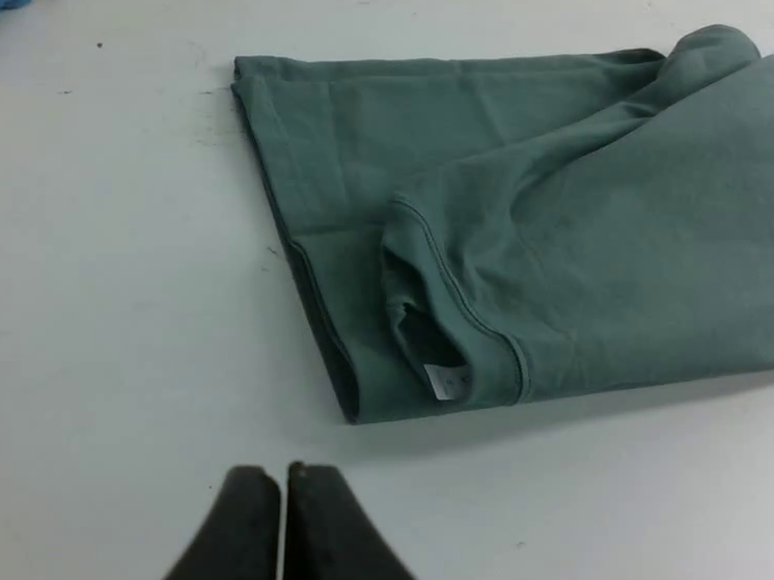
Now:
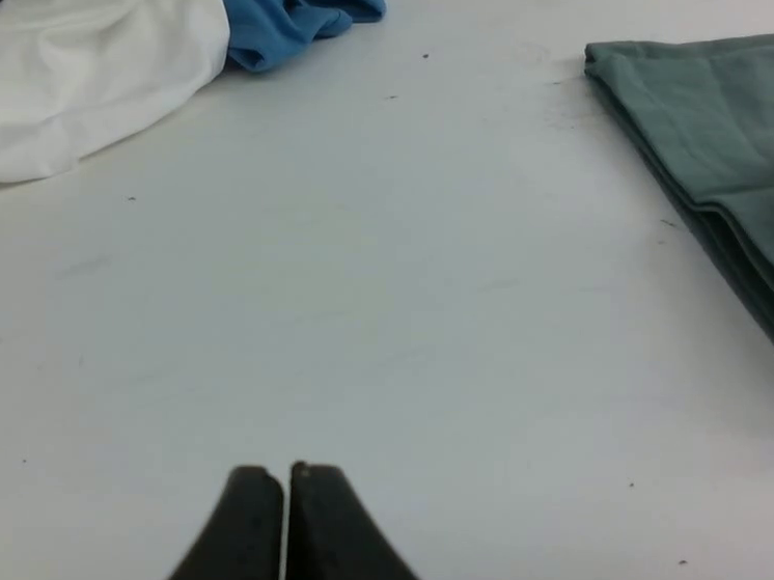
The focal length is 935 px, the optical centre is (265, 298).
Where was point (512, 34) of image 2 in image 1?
[178, 27]
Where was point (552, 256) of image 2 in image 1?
[181, 280]
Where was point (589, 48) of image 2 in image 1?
[238, 60]
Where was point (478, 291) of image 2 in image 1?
[120, 313]
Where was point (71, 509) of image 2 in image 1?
out of view
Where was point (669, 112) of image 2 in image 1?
[289, 141]
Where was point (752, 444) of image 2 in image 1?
[295, 452]
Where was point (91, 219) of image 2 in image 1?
out of view
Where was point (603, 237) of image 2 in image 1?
[223, 262]
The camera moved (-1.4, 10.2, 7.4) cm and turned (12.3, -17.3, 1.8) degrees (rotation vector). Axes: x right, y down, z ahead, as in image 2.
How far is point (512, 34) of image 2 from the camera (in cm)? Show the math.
Match in image 1: (178, 27)
Lens distortion: small
Corrected for the turn = (178, 27) rotated by (-12.3, 17.3, -1.8) degrees = (457, 232)
Shift in y = 232 - 34 = 198 px
Pixels from centre = 232 - 298 = -66 px
Depth = (focal length * move down - pixels from centre * move ahead) / shift = (935 * 10.2 - (-66) * 7.4) / 198 = (9537 - (-488.4)) / 198 = 10025.4 / 198 = 50.6 cm
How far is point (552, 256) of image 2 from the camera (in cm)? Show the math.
Match in image 1: (181, 280)
Lens distortion: small
Corrected for the turn = (181, 280) rotated by (-12.3, 17.3, -1.8) degrees = (472, 484)
Shift in y = 484 - 256 = 228 px
Pixels from centre = 484 - 298 = 186 px
Depth = (focal length * move down - pixels from centre * move ahead) / shift = (935 * 10.2 - 186 * 7.4) / 228 = (9537 - 1376.4) / 228 = 8160.6 / 228 = 35.8 cm
